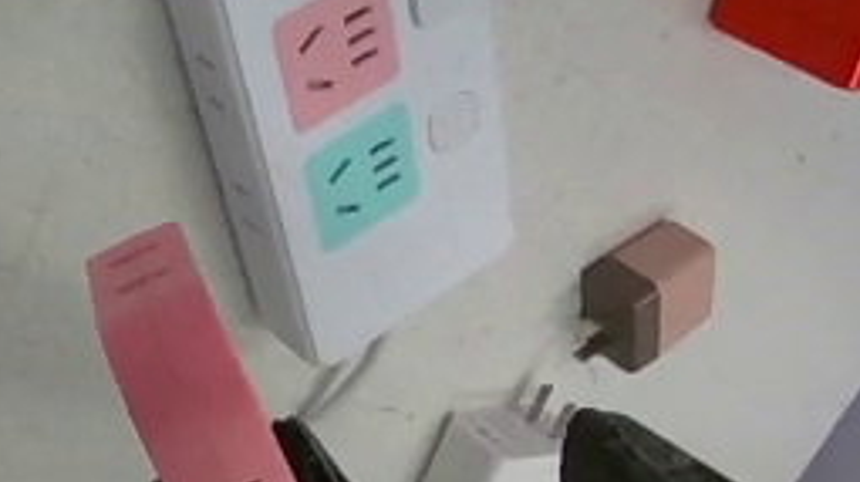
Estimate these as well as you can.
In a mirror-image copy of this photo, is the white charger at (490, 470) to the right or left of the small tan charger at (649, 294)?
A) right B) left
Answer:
A)
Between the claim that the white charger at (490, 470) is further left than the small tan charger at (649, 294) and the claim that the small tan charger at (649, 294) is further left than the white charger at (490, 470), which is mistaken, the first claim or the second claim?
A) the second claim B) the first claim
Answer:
A)
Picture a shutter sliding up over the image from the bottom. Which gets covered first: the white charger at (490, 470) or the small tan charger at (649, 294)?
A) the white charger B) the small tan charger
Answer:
A)
